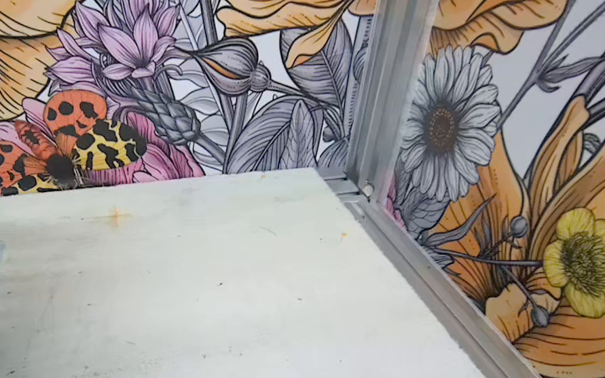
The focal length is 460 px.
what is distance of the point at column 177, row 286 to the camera Around 304 millimeters.
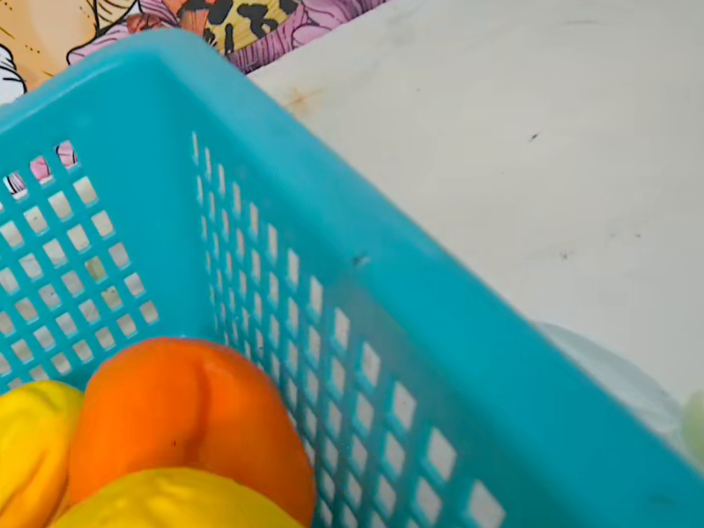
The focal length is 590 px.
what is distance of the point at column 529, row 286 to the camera Around 242 millimeters.
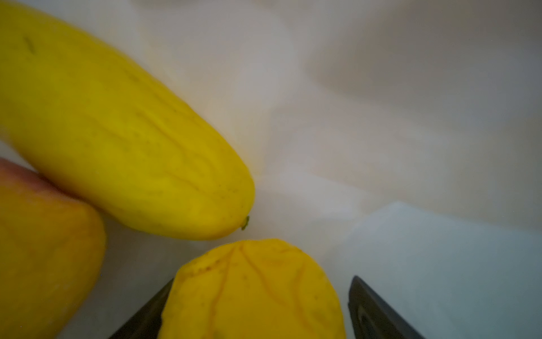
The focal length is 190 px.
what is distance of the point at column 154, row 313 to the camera Around 69 millimeters.
